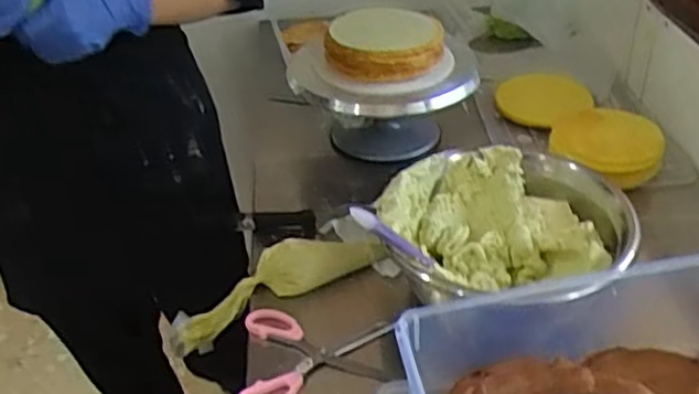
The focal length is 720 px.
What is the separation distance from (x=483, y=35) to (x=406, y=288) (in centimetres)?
85.0

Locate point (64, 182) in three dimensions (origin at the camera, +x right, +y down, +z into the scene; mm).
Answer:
(-403, -20, 1049)

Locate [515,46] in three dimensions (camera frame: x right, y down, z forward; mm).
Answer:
(347, -313, 1488)

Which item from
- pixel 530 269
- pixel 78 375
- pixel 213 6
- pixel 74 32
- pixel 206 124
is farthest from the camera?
pixel 78 375

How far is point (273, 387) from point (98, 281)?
1.768ft

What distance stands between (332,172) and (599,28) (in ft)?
2.281

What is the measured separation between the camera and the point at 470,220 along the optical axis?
0.919 metres

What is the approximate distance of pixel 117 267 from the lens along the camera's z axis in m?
1.175

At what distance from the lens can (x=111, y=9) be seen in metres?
0.824

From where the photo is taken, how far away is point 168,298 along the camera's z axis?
47.61 inches

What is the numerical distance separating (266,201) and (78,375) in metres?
0.921

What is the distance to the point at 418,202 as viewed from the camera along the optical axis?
2.894ft

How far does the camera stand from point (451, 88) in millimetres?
1059

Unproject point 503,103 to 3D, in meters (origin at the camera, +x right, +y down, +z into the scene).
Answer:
(0.256, -0.156, 1.186)

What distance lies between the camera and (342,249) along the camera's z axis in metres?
0.919

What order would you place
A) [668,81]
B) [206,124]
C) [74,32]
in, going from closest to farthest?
[74,32], [206,124], [668,81]

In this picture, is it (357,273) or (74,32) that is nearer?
(74,32)

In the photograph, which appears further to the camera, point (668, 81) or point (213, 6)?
point (668, 81)

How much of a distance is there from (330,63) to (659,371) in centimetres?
66.6

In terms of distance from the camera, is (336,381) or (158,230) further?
(158,230)

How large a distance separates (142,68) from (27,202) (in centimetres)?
34.1

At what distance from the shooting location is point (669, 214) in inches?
39.63

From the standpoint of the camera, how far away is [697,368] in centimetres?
71.3
